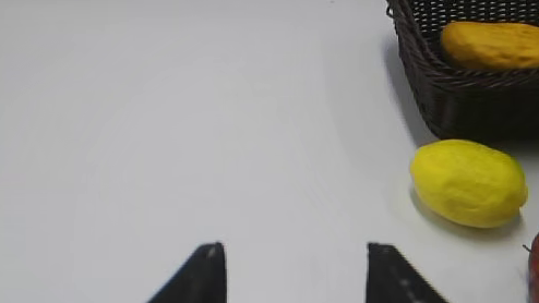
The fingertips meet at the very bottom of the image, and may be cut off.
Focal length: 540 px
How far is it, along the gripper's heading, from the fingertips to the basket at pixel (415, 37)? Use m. Depth-wise, along the approach, the basket at pixel (415, 37) lies in front of the fingers by 0.316 meters.
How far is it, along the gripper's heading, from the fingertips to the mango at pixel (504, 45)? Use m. Depth-wise, along the approach, the mango at pixel (504, 45) lies in front of the fingers by 0.351 meters.
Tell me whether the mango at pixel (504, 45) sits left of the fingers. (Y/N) N
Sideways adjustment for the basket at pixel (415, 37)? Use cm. In the left-right direction, the basket at pixel (415, 37) is displaced from the claw by 9.6 centimeters to the right.
